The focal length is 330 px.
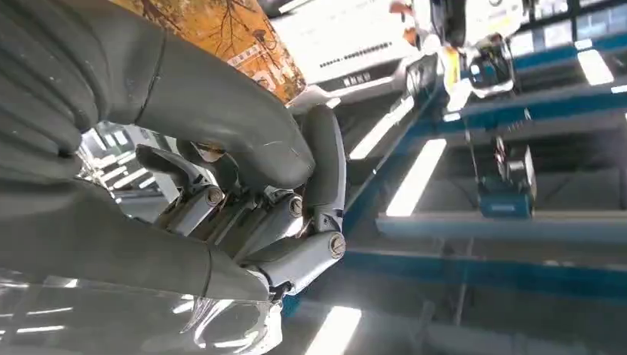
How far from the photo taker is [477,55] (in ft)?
5.91

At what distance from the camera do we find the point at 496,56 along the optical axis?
5.737 ft

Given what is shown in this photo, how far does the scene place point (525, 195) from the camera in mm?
1843

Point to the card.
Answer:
(218, 27)

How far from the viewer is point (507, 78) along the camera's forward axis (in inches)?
68.68
